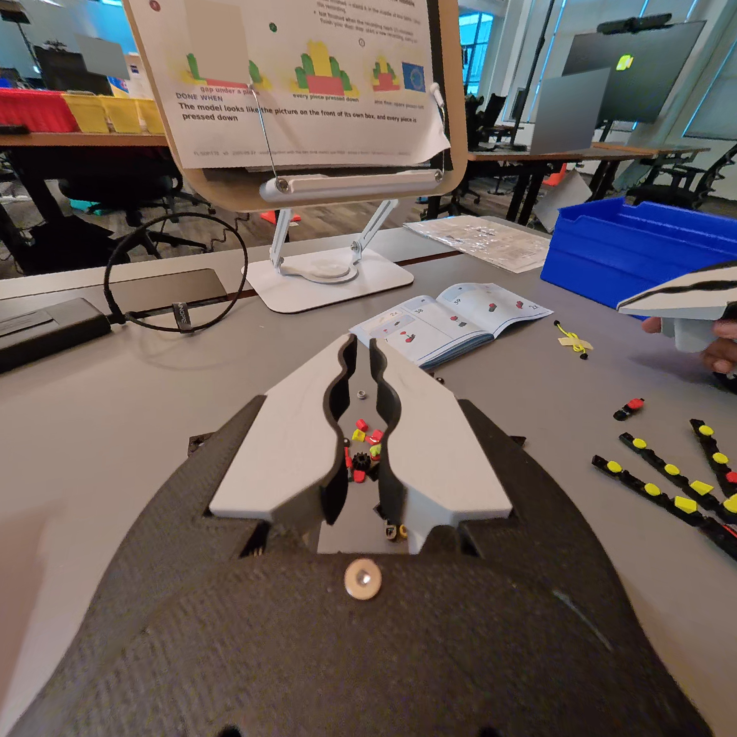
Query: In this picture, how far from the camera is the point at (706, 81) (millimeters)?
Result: It's roughly 4439 millimeters from the lens.
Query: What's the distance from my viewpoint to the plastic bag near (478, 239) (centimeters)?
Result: 64.1 centimeters or so.
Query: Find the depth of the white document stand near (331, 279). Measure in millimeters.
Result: It's 440 millimeters away.
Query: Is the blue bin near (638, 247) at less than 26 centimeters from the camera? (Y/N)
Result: N.
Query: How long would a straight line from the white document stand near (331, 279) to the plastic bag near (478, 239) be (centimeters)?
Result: 37.4 centimeters or so.
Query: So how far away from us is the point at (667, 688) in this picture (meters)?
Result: 0.043 meters or so.
